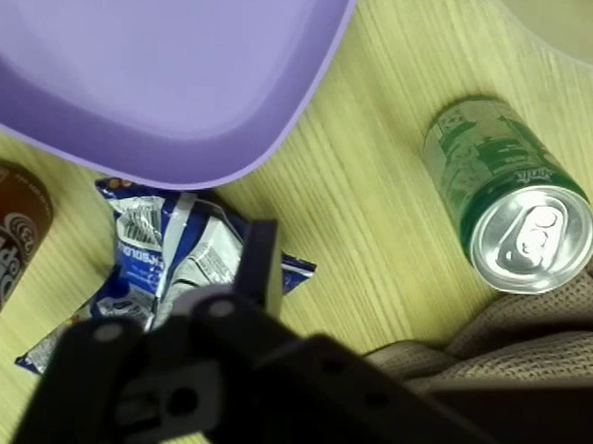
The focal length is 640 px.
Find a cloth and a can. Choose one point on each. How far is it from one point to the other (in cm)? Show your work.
Cloth: pixel (555, 347), depth ≈ 36.4 cm
Can: pixel (489, 167), depth ≈ 27.6 cm
Offset in the image plane ≈ 11.8 cm
Depth offset = 36.4 - 27.6 = 8.8 cm
Total distance = √(offset in the image plane² + depth offset²) = √(11.8² + 8.8²) = 14.7 cm
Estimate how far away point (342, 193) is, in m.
0.37
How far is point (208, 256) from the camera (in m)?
0.34
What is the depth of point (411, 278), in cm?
40.5
